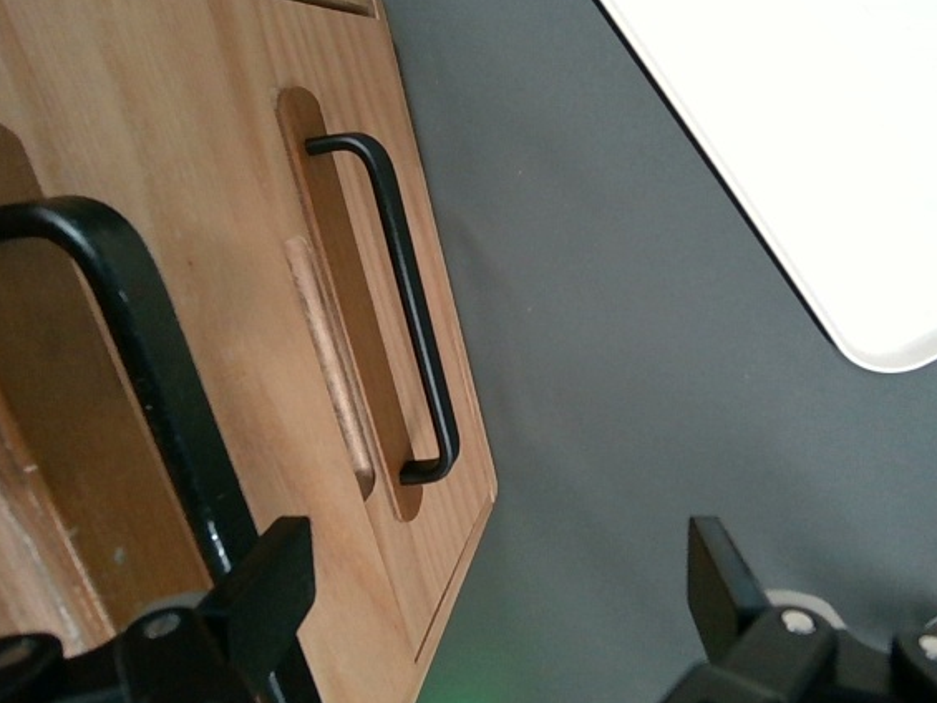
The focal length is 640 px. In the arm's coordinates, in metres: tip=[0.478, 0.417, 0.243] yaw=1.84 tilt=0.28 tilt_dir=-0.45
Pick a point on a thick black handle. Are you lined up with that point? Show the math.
Thick black handle: pixel (138, 344)
Spot straight below the gripper: (598, 257)
Offset right in the image ≈ -0.070 m
Offset up in the image ≈ 0.052 m (as if seen from straight overhead; perspective puts the point's pixel below the landing spot)
Image right, in the arm's axes = (cos(yaw), sin(yaw)) = (cos(1.84), sin(1.84)) = (-0.266, 0.964)
Image up, in the arm's axes = (-sin(yaw), cos(yaw)) = (-0.964, -0.266)
Move = offset right · image right + offset up · image up = -0.070 · (-0.266, 0.964) + 0.052 · (-0.964, -0.266) = (-0.032, -0.081) m
Target = tip + move = (0.478, 0.417) + (-0.032, -0.081) = (0.446, 0.336) m
Length of the move = √((-0.032)² + (-0.081)²) = 0.087 m
Lined up (within 0.02 m)? 0.087 ≥ 0.02, so no
